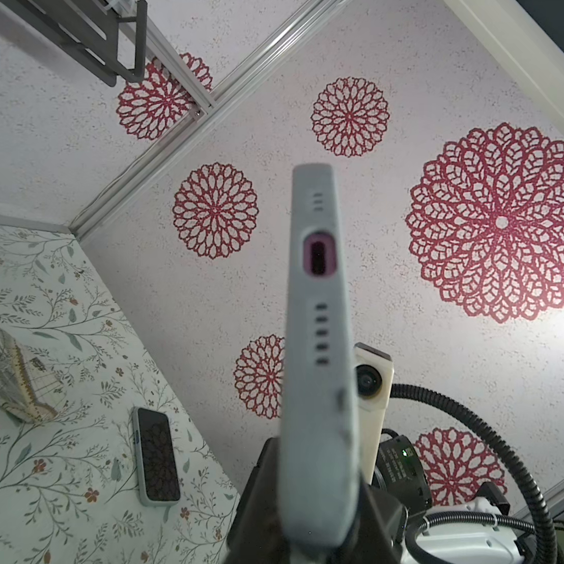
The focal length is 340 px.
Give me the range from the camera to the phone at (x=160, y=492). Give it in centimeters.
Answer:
Approximately 51.6 cm.
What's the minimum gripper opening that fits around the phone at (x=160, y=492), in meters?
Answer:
Just about 0.066 m.
